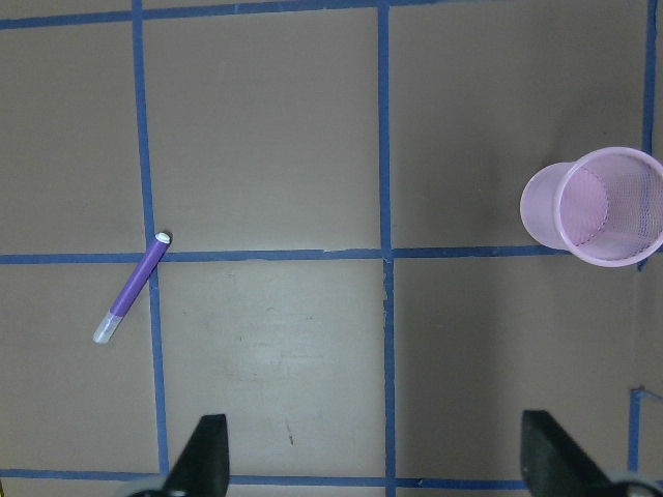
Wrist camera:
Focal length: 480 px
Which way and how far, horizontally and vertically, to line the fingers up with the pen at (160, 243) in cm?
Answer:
left: 18.7cm, up: 2.8cm
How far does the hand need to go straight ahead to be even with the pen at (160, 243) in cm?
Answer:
31.9cm
